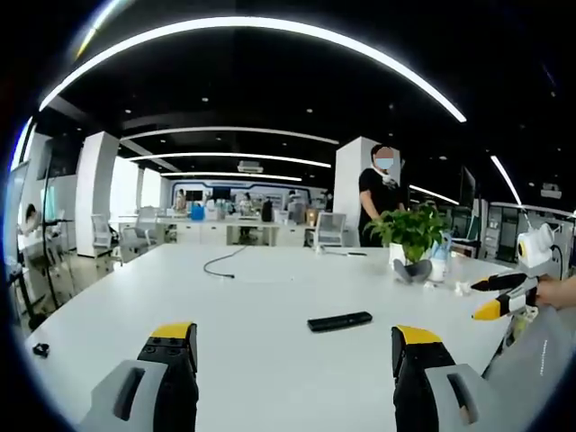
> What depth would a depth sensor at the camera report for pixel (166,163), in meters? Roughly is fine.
about 3.9 metres
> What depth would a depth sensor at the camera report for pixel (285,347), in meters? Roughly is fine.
about 0.3 metres
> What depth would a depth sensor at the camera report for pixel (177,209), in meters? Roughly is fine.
about 3.7 metres
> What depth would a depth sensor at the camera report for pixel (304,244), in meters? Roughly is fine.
about 2.9 metres
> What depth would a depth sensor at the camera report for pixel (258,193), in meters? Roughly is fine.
about 4.6 metres
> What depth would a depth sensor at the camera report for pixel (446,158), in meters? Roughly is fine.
about 2.7 metres
